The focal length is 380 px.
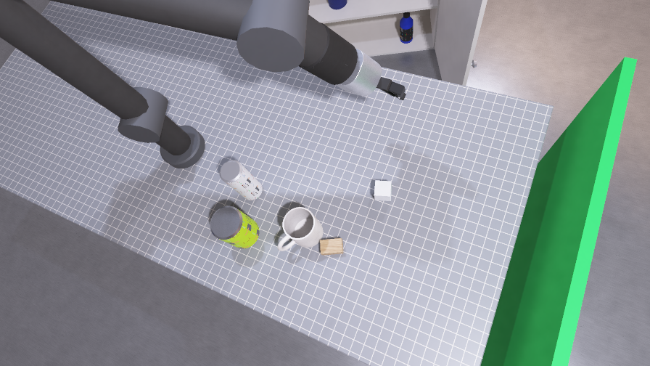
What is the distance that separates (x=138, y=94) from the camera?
81.1 centimetres

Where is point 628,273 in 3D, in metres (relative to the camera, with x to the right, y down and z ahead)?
(1.097, 0.326, 1.380)

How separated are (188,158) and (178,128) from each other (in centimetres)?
8.3

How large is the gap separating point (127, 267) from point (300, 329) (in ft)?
4.278

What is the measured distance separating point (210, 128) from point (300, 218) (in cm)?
37.8

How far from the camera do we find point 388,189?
0.843m

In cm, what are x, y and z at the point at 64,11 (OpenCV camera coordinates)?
(-90.5, -59.4, 132.9)

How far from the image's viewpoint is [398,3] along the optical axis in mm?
1658

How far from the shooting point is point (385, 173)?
0.895m

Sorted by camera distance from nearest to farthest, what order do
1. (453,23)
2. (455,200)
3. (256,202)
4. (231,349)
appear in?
(455,200)
(256,202)
(453,23)
(231,349)

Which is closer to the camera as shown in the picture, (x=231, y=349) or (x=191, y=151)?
(x=191, y=151)

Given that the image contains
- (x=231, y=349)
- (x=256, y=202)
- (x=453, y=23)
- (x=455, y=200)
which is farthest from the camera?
(x=231, y=349)

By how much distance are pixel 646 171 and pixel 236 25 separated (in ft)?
5.584

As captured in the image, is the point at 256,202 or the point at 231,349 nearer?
the point at 256,202

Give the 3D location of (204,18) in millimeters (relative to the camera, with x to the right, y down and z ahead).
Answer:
(-151, -205, 476)

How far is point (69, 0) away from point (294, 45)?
0.289 metres

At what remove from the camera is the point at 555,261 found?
2.271ft

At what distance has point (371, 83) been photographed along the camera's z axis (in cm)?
61.8

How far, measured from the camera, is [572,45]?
1.731m

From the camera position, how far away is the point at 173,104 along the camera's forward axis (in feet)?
3.583

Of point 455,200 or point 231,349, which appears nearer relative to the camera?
point 455,200

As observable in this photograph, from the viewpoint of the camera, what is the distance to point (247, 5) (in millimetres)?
471

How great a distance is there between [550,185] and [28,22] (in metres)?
1.072
